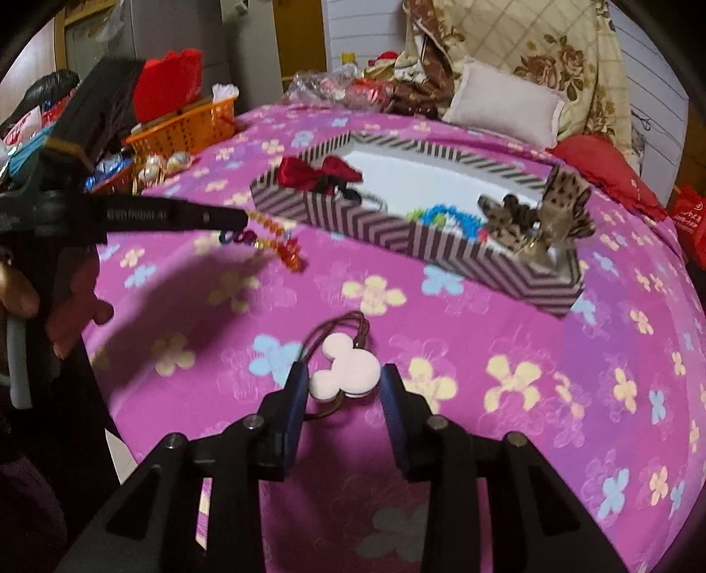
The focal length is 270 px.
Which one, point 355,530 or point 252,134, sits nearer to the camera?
point 355,530

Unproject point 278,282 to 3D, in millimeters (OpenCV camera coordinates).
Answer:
(-50, -15, 210)

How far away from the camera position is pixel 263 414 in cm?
8.2

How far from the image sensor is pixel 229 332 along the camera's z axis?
0.595 ft

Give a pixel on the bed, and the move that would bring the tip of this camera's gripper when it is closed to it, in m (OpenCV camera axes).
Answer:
[552,353], offset (0.153, 0.001, 0.020)

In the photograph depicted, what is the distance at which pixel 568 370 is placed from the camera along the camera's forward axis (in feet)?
0.453

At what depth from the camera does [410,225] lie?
7.66 inches

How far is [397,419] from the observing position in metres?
0.082

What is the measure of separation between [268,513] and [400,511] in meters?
0.067

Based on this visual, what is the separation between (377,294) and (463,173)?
10.59 inches

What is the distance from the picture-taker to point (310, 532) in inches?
3.80

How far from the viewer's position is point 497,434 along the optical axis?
0.399ft

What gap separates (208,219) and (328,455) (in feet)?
0.519

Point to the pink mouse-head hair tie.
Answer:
(347, 375)

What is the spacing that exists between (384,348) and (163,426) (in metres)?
0.155

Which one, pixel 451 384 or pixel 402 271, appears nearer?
pixel 451 384

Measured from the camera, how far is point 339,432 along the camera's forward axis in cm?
13.4

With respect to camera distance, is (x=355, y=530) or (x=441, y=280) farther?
(x=441, y=280)

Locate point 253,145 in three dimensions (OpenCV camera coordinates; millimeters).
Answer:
(-178, -317, 460)
